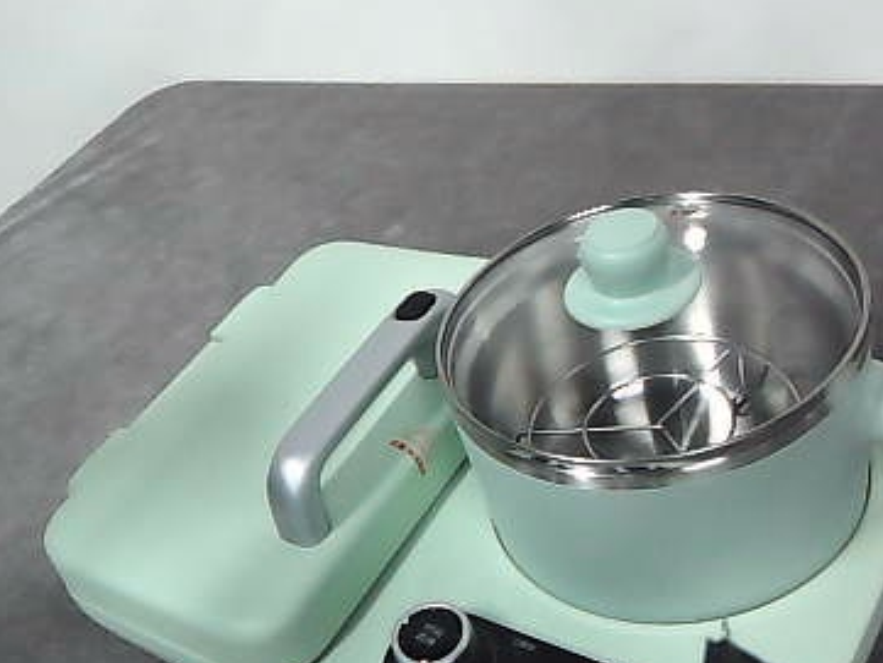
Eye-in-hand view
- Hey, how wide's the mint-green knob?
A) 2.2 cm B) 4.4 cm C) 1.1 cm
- B) 4.4 cm
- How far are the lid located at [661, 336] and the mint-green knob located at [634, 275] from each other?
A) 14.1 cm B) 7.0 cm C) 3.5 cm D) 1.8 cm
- C) 3.5 cm
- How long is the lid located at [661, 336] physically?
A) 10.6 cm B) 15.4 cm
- B) 15.4 cm
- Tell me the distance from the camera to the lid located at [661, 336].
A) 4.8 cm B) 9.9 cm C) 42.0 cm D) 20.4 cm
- C) 42.0 cm
